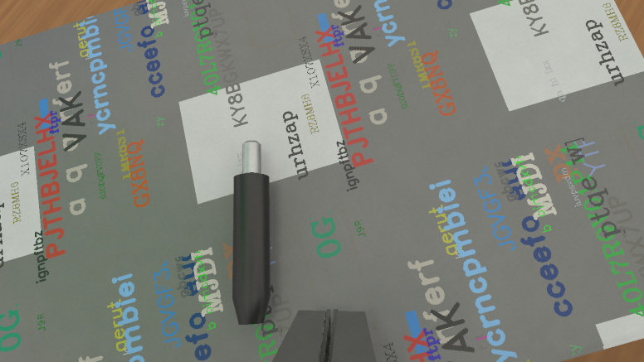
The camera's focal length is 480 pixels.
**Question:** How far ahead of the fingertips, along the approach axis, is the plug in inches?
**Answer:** Approx. 0.5 inches.

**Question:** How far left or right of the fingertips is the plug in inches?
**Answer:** Approximately 0.9 inches to the left.

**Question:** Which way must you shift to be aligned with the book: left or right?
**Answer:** Confirmed: right.

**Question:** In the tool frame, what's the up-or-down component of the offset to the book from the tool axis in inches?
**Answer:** Move 1.3 inches up.

